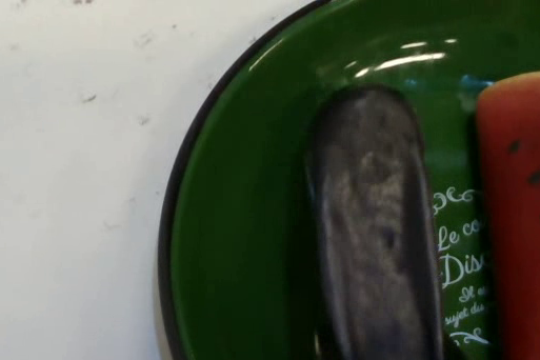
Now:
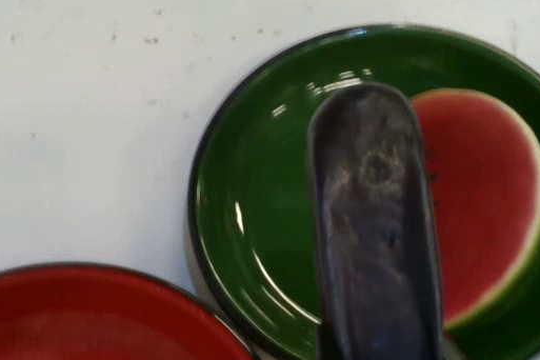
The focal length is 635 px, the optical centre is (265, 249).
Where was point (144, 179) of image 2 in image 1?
[86, 228]
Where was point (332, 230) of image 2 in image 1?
moved
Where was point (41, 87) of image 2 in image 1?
out of view
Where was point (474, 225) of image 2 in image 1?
out of view
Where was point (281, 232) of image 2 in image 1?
[311, 309]
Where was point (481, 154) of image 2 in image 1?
out of view
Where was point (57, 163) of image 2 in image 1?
out of view
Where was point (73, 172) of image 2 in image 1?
out of view
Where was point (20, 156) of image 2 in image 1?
out of view
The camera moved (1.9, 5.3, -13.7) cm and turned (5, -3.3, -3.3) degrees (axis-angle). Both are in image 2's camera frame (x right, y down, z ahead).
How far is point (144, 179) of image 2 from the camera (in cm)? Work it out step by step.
Match in image 1: (86, 228)
Lens distortion: small
Corrected for the turn = (86, 228) rotated by (-5, 3.3, 3.3) degrees = (125, 274)
Disparity in y = 274 - 179 = 95 px
Pixels from centre = 274 - 249 = 25 px
Depth = (focal length * move down - pixels from centre * move ahead) / disparity = (635 * 5.3 - 25 * (-13.7)) / 95 = (3365.5 - (-342.5)) / 95 = 3708 / 95 = 39.0 cm
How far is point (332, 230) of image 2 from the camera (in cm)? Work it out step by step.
Match in image 1: it moved, so can't triangulate
Estimated depth: about 16.9 cm
